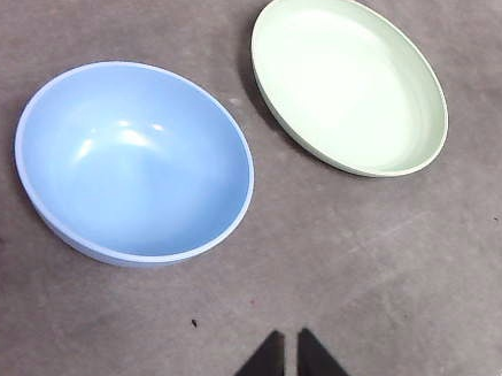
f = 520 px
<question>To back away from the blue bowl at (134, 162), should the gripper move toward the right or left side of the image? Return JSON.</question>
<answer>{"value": "right"}</answer>
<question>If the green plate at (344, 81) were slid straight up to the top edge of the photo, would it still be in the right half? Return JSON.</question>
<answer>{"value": "yes"}</answer>
